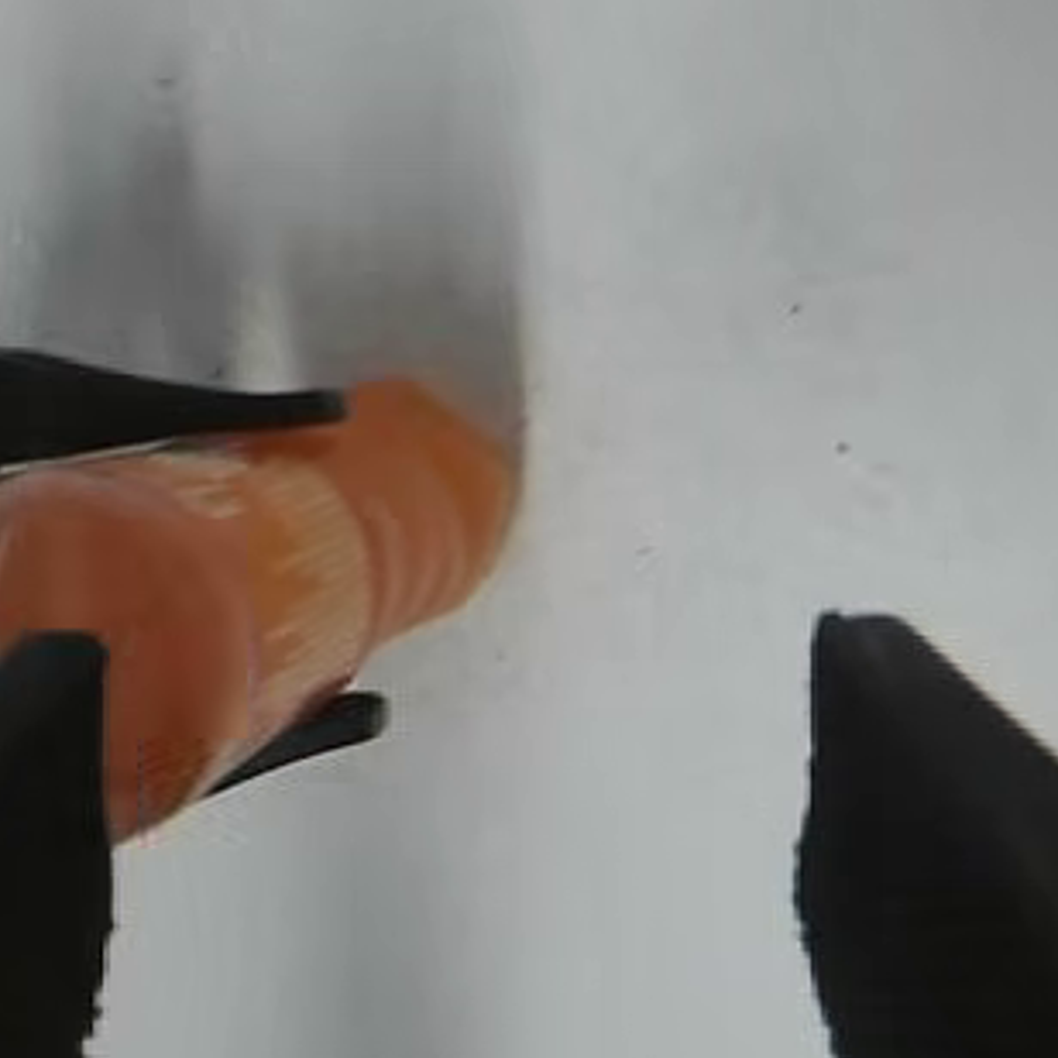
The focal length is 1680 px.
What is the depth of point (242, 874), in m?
0.454
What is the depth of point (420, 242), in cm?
43.1
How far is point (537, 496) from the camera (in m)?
0.424
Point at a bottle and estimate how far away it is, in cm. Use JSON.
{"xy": [249, 565], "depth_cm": 27.2}
